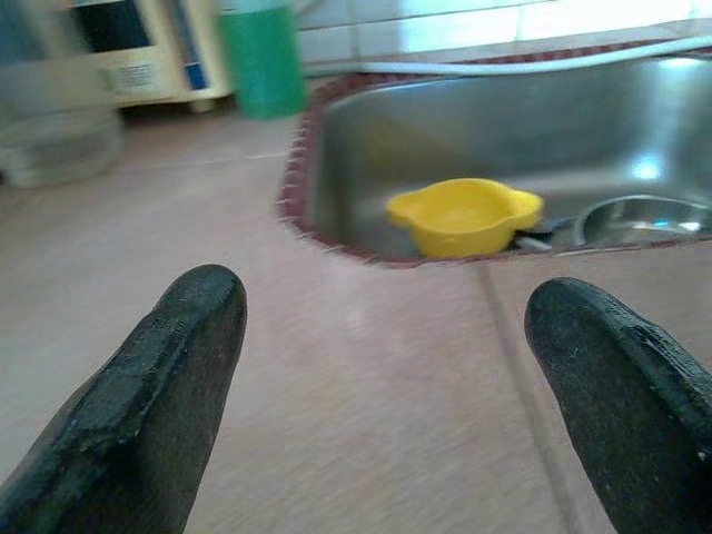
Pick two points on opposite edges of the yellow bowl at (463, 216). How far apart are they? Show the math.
Actual size ≈ 13.1 cm
Edge pixels: (399, 225), (542, 207)
Size in pixels = √((542 - 399)² + (225 - 207)²) = 144 px
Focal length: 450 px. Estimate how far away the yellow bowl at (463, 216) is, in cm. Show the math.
Distance from the camera = focal length · actual size / size in pixels = 450 · 13.1 / 144 = 40.9 cm
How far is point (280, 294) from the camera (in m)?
0.195
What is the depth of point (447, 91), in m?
0.458
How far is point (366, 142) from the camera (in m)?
0.466
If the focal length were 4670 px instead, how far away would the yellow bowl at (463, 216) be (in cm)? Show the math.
Distance from the camera = focal length · actual size / size in pixels = 4670 · 13.1 / 144 = 424.8 cm
